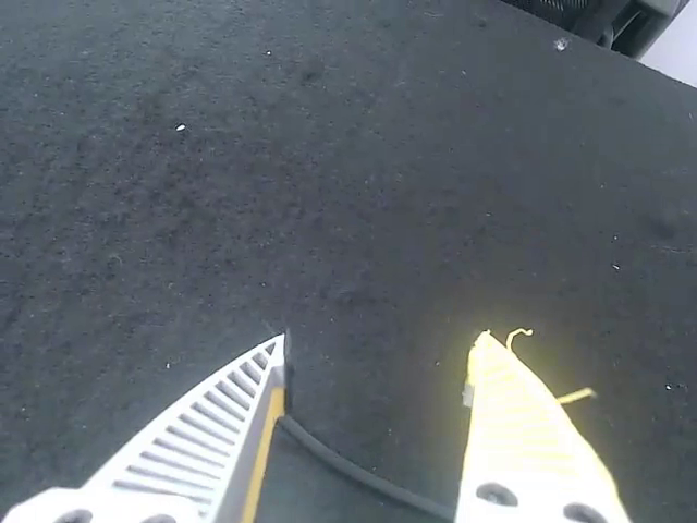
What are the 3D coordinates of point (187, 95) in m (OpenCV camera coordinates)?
(-0.079, -0.085, 0.264)

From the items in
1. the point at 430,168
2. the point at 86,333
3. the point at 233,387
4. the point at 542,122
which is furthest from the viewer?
the point at 542,122

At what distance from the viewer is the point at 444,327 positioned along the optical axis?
22.9 cm

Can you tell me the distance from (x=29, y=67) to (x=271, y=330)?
18.7 centimetres

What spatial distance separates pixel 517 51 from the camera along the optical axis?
0.344 meters

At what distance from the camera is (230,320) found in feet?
0.686

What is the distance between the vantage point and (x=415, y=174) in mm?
270

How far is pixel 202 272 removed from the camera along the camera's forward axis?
21.7cm

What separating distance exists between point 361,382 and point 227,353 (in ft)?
0.186

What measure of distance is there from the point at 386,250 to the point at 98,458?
0.147 metres

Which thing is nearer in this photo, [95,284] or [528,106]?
[95,284]

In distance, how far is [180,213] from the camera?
229mm

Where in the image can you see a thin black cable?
(349,469)

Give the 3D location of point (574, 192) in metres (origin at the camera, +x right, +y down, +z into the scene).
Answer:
(0.138, -0.036, 0.289)

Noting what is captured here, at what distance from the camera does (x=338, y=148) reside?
0.267m

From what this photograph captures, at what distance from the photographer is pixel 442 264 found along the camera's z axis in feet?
0.804
